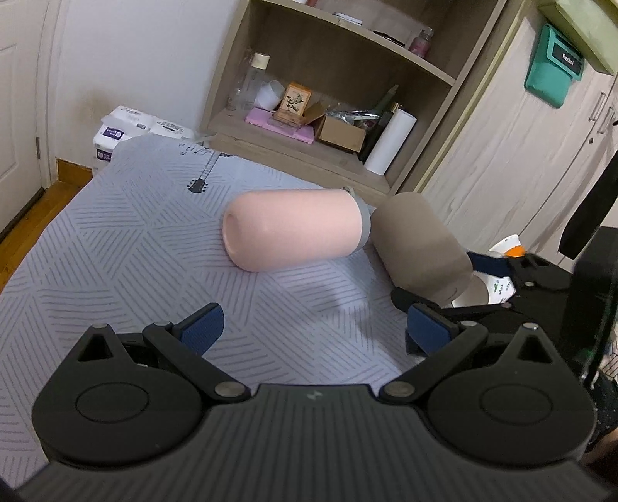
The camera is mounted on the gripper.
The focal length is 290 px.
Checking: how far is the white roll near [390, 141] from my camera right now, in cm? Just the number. 68.6
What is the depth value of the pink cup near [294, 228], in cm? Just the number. 21.0
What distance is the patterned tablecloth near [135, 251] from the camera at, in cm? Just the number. 19.0
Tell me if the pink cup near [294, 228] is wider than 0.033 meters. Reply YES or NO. YES
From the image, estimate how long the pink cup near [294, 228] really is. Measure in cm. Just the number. 12.7
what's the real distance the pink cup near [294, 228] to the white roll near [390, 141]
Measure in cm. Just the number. 57.3
